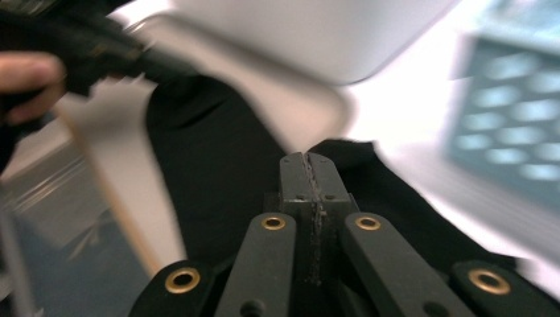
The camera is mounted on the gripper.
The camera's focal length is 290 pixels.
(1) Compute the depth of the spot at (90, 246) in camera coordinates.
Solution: roughly 17.7cm
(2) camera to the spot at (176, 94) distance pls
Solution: roughly 21.9cm
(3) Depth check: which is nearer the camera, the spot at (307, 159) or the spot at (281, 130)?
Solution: the spot at (307, 159)
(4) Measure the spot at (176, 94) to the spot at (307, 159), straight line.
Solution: roughly 15.2cm
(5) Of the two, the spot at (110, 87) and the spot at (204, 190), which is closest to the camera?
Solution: the spot at (204, 190)
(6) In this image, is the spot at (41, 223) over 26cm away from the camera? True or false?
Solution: false
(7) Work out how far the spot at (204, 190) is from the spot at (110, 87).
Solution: roughly 18.8cm
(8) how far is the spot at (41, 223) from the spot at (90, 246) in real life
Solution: roughly 5.0cm
